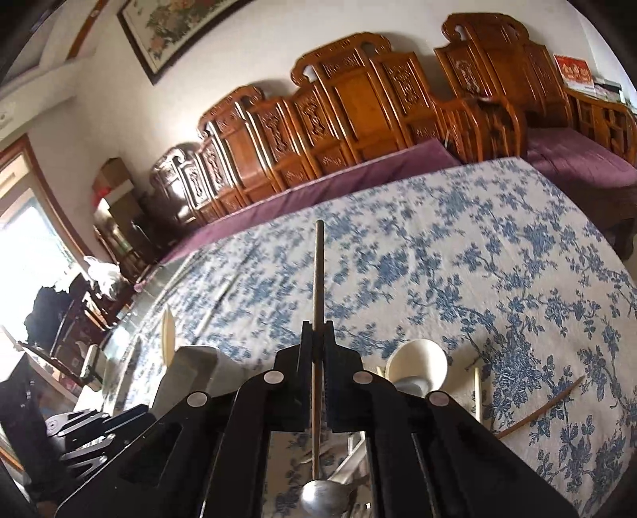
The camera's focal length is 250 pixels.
Question: how far is it the spot at pixel (291, 341) to the spot at pixel (177, 112)
(1) 172.2 centimeters (2) 370.4 centimeters
Answer: 1

Question: need distance the spot at pixel (225, 226) to the spot at pixel (342, 77)
(1) 99.9 centimeters (2) 370.3 centimeters (3) 712.9 centimeters (4) 192.3 centimeters
Answer: 1

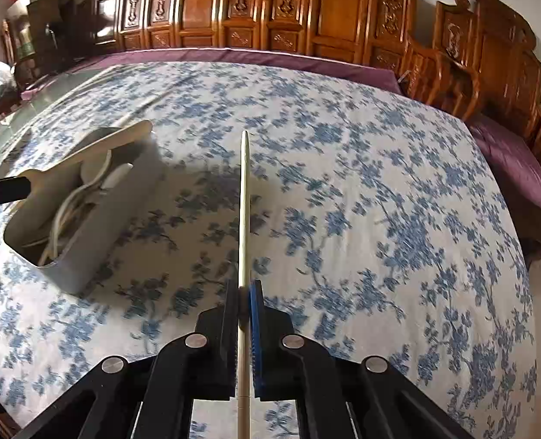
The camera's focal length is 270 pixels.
Question: how far is it the spot at pixel (400, 235) to the spot at pixel (179, 267)
(1) 49.4 centimeters (2) 210.2 centimeters (3) 23.9 centimeters (4) 101.9 centimeters
Answer: 3

Question: need distance the spot at pixel (348, 353) to the spot at pixel (128, 377)
(1) 11.2 centimeters (2) 18.7 centimeters
Answer: 2

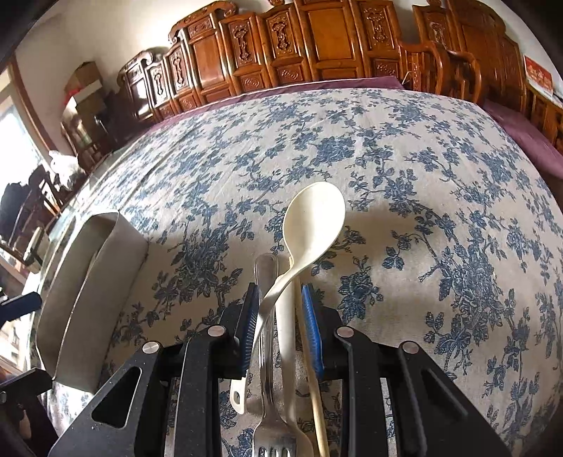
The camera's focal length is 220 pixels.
Question: how far is it the spot at pixel (137, 201) to the spot at pixel (336, 291)
(1) 33.5 centimeters (2) 20.9 centimeters
Answer: 1

Question: need distance the spot at pixel (359, 78) to the spot at pixel (214, 189)
(1) 151.7 centimeters (2) 101.1 centimeters
Answer: 2

